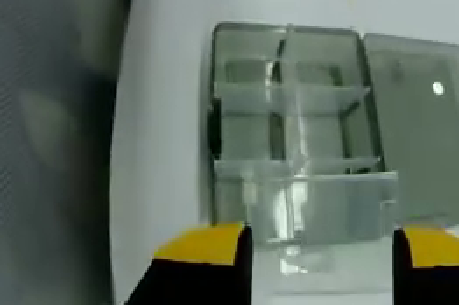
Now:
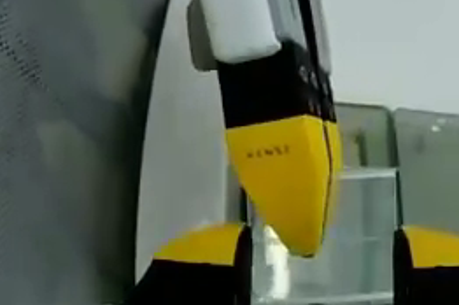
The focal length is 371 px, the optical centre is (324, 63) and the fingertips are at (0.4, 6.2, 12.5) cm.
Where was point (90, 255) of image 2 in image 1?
[63, 211]
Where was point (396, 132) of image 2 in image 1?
[368, 58]
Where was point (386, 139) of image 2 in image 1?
[358, 66]
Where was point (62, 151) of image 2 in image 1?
[34, 103]
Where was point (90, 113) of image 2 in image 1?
[62, 67]
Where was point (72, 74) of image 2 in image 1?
[45, 26]
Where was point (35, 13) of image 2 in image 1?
out of view
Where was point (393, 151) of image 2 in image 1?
[366, 78]
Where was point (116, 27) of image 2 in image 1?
out of view
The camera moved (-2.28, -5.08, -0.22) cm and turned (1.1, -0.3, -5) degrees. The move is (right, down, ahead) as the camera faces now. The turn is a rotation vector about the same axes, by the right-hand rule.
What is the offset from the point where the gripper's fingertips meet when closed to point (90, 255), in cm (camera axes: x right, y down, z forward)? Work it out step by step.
Same point in image 1: (63, 211)
Lens distortion: too large to triangulate
Estimated depth ~ 20.6 cm
Right of the camera ~ -17.2 cm
Down from the camera ~ 14.0 cm
Offset = (right, down, depth) - fingertips = (-17.2, 14.0, 20.6) - (0.4, 6.2, 12.5) = (-17.6, 7.8, 8.1) cm
Would closing now pinch that exact spot? no
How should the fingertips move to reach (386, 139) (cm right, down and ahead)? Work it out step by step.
Same point in image 1: (358, 66)
Lens distortion: small
With the camera's turn undone = (358, 66) rotated by (-1.1, 0.3, 5) degrees = (359, 76)
Shift in y = 76 - 139 = -63 px
Pixels from centre = 76 - 63 = 13 px
Depth = (focal length * move down - pixels from centre * move ahead) / shift = (371 * (-5.08) - 13 * (-0.22)) / (-63) = (-1884.68 - (-2.86)) / (-63) = -1881.82 / (-63) = 29.9 cm
Right of the camera ~ 5.1 cm
Down from the camera ~ 6.2 cm
Offset = (right, down, depth) - fingertips = (5.1, 6.2, 29.9) - (0.4, 6.2, 12.5) = (4.7, 0.0, 17.4) cm
Would closing now pinch that exact spot? no
